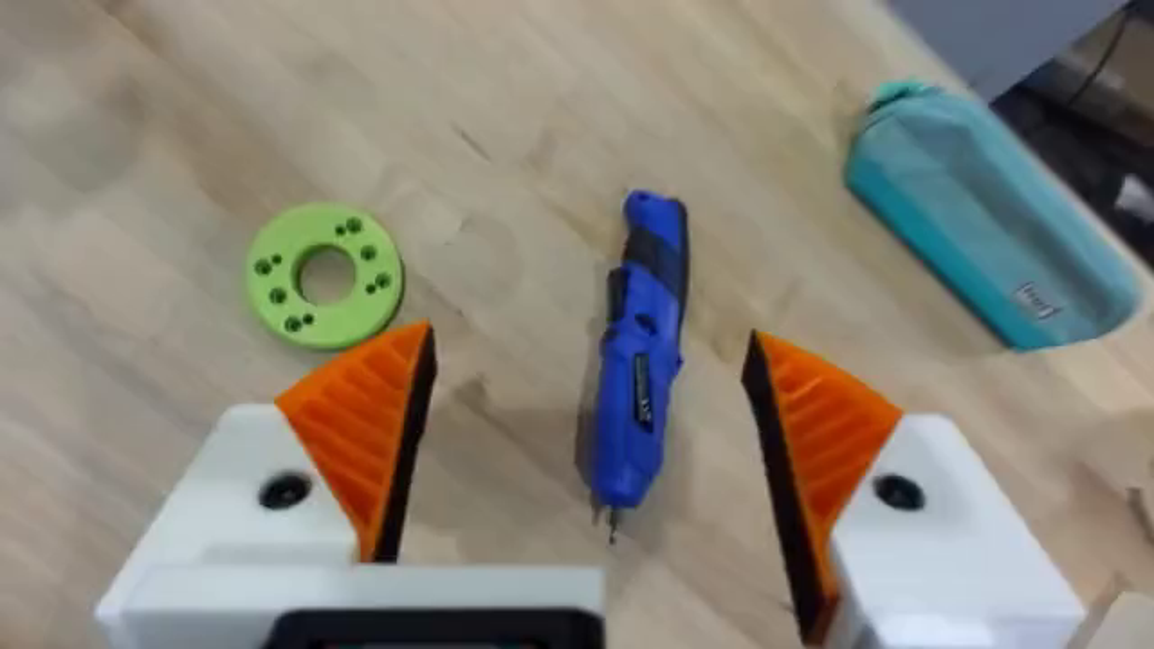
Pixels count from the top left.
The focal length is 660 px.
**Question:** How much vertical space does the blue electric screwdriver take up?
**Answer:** 4.3cm

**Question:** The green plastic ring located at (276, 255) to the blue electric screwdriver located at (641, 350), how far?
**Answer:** 21.4cm

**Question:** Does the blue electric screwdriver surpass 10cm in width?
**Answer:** no

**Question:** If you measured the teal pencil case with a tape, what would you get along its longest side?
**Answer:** 21.3cm

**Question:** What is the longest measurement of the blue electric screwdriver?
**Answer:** 18.6cm

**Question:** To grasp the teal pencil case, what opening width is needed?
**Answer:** 9.3cm

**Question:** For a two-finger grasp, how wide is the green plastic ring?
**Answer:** 8.5cm

